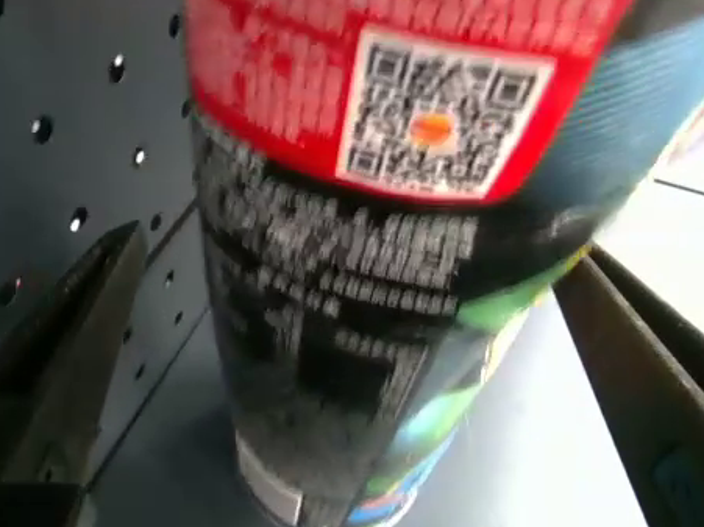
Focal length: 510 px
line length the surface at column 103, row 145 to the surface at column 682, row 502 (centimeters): 13.2
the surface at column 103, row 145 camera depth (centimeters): 11.7
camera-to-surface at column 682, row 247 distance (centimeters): 28.3
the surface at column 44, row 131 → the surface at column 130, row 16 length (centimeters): 3.3
